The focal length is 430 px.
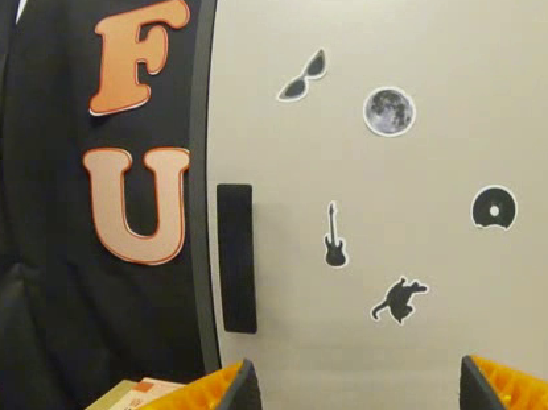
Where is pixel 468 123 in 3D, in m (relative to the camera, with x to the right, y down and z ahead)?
(0.162, -0.080, 0.333)

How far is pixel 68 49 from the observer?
107.3 cm

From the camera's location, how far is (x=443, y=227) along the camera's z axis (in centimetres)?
34.5

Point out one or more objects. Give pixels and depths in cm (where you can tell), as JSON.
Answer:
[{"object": "cardboard box", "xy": [127, 400]}, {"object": "dark vertical handle", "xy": [237, 257], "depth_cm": 35.0}]

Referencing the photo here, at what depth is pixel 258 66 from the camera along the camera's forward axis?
0.364 metres

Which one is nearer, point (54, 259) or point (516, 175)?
point (516, 175)

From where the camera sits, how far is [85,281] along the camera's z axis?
1101mm

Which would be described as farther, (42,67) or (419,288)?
(42,67)

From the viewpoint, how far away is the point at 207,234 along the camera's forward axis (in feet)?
1.253

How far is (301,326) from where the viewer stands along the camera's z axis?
37.7cm

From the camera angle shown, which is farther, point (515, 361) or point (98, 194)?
point (98, 194)

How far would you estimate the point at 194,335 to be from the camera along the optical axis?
104.3 cm

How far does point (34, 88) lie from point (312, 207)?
1106mm

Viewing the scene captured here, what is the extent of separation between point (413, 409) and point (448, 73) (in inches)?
14.53

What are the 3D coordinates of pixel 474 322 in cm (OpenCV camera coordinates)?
(17.6, 12.5, 34.8)

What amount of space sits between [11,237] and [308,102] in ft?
3.701

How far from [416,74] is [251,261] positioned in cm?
22.7

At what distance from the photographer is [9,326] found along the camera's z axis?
1071 millimetres
